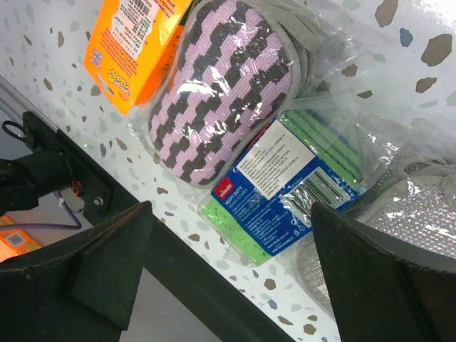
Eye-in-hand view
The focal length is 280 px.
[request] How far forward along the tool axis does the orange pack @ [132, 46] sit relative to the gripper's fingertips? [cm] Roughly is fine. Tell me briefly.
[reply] 15 cm ahead.
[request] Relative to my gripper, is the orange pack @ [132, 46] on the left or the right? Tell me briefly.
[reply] Left!
